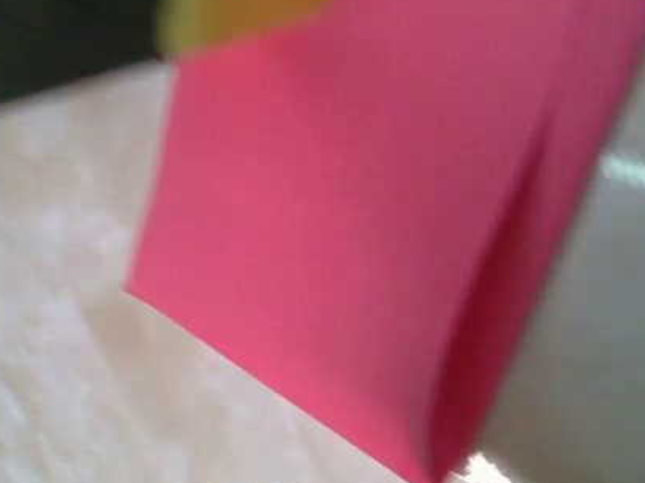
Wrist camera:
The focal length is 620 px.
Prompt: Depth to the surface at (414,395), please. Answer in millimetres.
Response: It's about 113 mm away.

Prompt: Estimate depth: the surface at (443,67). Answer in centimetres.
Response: I'd say 10.7 cm.

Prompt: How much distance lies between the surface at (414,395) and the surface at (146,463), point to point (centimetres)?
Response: Roughly 8.5 cm in a straight line.

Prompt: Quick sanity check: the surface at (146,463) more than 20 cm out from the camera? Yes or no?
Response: no

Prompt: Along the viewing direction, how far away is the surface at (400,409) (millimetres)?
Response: Its depth is about 114 mm.

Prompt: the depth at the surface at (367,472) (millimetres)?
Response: Approximately 119 mm.

